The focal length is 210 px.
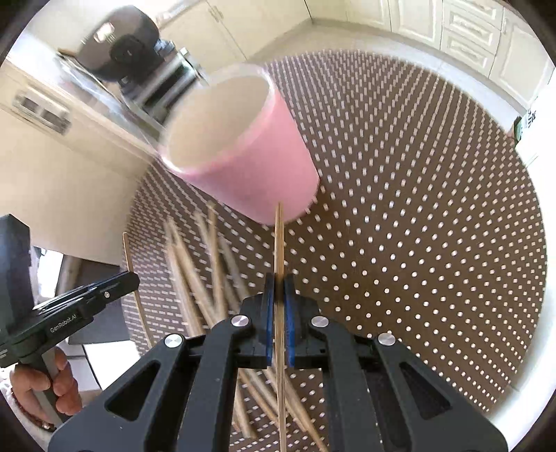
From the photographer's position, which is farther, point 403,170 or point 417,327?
point 403,170

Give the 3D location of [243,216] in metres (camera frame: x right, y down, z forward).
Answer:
(-0.031, -0.009, 0.200)

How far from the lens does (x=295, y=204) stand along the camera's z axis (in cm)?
16.3

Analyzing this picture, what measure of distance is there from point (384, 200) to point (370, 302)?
8.2cm

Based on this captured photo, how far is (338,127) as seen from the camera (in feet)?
0.62

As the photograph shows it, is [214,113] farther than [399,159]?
No

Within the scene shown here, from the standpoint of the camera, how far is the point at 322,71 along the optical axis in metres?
0.21

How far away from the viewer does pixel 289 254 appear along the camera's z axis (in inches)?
6.95

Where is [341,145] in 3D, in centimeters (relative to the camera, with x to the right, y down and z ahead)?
(6.1, -7.6, 18.4)

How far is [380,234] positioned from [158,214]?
0.827ft

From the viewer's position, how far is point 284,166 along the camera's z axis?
12.7cm

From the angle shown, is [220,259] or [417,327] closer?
[417,327]

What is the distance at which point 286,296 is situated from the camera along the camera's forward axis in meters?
0.09

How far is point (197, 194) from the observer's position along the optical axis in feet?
0.75

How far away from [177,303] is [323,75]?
1.041 ft

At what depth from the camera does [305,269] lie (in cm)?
16.9

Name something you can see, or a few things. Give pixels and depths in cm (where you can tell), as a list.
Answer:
- dark appliance [121,42]
- cup [243,153]: 9.9 cm
- wooden chopstick [279,243]
